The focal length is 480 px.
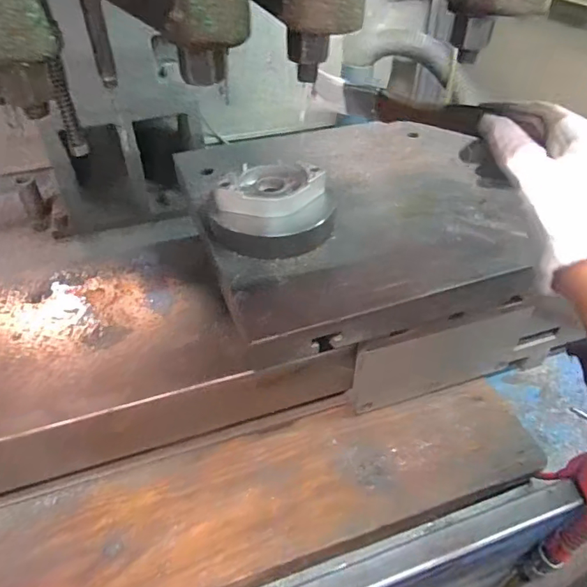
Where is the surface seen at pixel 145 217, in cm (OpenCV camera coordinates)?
(-24.9, -12.9, 80.8)

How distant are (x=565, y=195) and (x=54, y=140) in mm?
679

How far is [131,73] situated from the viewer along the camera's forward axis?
659 mm

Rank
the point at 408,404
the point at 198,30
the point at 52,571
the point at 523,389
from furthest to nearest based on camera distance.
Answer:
the point at 523,389 → the point at 408,404 → the point at 52,571 → the point at 198,30

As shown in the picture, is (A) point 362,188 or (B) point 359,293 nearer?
(B) point 359,293

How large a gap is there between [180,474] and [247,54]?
0.765 m

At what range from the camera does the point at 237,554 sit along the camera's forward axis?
1.274 feet

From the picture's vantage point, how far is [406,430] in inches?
18.58

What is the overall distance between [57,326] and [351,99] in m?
0.330

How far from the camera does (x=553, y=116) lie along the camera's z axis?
27.0 centimetres

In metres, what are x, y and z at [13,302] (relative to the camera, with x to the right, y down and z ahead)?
(-0.279, 0.009, 0.476)

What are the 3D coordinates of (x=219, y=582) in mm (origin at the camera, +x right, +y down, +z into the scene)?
(-58, 227, 376)

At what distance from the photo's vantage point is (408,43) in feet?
2.690

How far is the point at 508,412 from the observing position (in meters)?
0.498

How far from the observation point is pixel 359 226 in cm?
45.5

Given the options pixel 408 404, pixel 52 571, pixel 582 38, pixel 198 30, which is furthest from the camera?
pixel 582 38

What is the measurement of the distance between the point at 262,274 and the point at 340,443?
0.184 metres

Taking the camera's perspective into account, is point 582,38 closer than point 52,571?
No

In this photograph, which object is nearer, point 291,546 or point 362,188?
point 291,546

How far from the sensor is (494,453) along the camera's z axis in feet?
1.498

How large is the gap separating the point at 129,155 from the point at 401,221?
46.3cm

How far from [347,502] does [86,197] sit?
0.614m

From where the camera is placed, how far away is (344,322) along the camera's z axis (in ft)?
1.223
